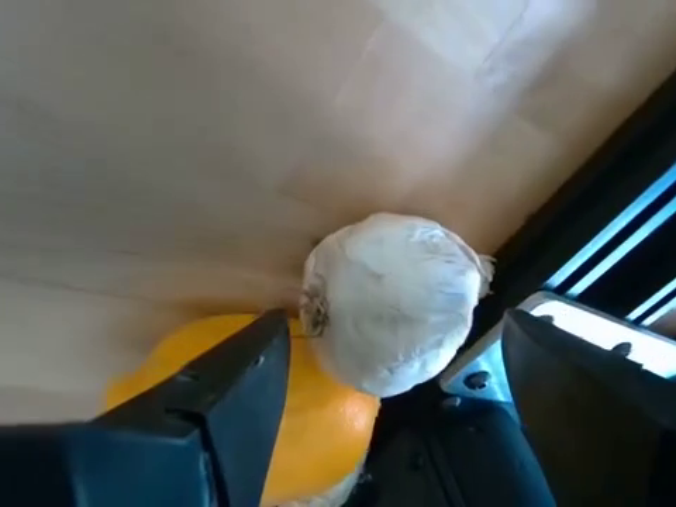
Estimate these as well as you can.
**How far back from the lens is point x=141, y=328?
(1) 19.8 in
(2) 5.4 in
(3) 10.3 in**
(2) 5.4 in

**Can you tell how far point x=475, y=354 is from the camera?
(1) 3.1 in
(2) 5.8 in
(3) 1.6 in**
(2) 5.8 in

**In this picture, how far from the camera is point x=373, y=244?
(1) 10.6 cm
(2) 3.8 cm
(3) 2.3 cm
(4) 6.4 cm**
(1) 10.6 cm

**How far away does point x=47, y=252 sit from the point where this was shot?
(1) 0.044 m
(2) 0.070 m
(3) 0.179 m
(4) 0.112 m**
(4) 0.112 m

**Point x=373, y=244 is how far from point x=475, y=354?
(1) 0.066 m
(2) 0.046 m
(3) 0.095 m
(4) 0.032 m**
(1) 0.066 m

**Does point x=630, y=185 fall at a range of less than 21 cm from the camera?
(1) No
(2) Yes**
(2) Yes

